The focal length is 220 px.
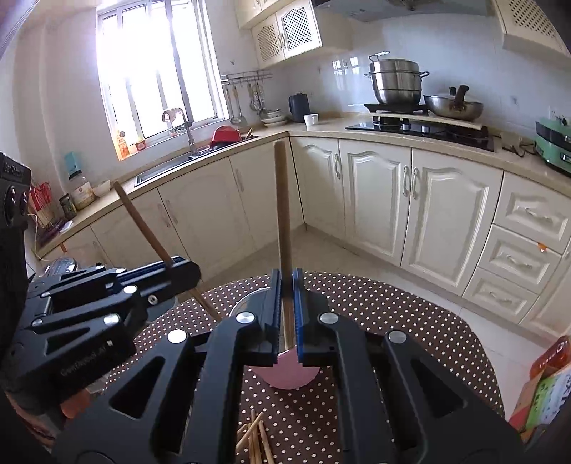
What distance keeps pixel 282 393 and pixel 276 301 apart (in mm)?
212

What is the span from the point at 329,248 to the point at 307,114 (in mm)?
1134

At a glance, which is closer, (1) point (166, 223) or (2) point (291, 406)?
(2) point (291, 406)

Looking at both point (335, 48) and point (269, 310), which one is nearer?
point (269, 310)

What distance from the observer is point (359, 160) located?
1069 millimetres

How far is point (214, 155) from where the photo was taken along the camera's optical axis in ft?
3.78

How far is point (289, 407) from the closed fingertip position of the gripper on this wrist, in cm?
19.5

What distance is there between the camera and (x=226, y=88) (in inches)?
63.48

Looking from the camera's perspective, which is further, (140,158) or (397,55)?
(140,158)

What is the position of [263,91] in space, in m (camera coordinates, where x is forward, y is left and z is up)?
(1.815, 0.212, 1.255)

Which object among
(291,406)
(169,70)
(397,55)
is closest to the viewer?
(291,406)

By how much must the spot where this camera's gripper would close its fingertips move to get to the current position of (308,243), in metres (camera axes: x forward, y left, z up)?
(1.605, -0.177, -0.113)

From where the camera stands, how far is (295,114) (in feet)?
5.64

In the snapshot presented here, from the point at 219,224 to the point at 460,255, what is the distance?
134.1 centimetres

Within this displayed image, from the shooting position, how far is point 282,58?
1.41 metres

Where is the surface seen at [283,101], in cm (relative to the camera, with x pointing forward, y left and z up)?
(198.7, 2.1, 123.7)

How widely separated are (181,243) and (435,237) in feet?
4.46

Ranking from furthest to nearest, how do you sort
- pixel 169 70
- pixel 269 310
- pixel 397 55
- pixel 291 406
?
pixel 169 70 → pixel 397 55 → pixel 291 406 → pixel 269 310

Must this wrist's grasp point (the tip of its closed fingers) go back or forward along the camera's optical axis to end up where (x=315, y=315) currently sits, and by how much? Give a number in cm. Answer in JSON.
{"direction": "back", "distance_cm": 4.3}

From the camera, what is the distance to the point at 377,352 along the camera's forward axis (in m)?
0.07

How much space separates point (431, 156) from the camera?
73.7 cm

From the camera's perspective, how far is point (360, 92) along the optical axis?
141.3 centimetres

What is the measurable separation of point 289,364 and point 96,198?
5.352 ft

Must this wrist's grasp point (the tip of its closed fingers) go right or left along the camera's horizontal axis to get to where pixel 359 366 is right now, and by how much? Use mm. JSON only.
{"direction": "right", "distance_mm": 22}

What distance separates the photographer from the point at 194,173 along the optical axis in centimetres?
111.4

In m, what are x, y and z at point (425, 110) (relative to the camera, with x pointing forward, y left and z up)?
(0.866, -0.731, 0.595)

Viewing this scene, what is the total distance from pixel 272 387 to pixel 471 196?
3.111ft
